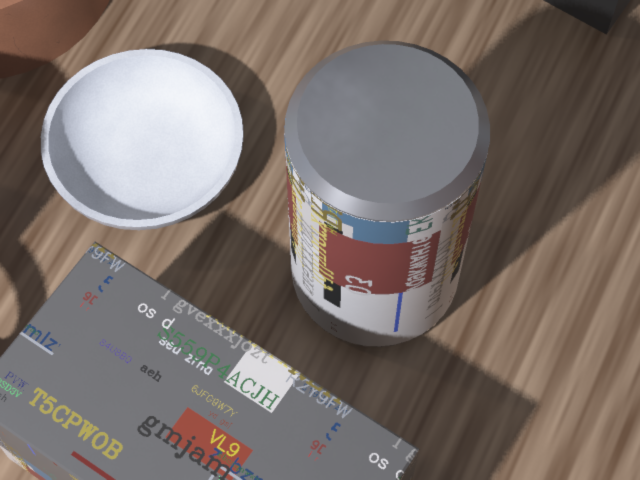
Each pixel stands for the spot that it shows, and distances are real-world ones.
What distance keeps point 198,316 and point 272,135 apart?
0.132 metres

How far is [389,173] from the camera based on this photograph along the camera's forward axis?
1.421 ft

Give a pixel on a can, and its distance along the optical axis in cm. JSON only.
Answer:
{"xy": [382, 188], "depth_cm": 43.1}

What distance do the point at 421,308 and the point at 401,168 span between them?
0.292 feet

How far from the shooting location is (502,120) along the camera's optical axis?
0.581 m

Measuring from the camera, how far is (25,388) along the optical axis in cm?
45.7

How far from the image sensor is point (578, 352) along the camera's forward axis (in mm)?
538

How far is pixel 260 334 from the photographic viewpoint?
541 mm

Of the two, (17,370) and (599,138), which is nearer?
(17,370)

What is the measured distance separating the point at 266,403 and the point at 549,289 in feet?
0.484

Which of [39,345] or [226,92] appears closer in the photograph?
[39,345]

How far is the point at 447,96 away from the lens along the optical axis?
0.445m

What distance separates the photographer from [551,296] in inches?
21.55

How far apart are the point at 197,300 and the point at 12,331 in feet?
0.240

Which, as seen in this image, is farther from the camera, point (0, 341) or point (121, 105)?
point (121, 105)

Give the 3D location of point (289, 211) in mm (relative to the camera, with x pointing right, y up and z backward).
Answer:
(-11, 10, -485)

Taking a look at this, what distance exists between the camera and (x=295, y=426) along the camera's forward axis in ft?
1.482

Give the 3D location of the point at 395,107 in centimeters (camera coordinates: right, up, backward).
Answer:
(2.4, 4.2, -44.3)
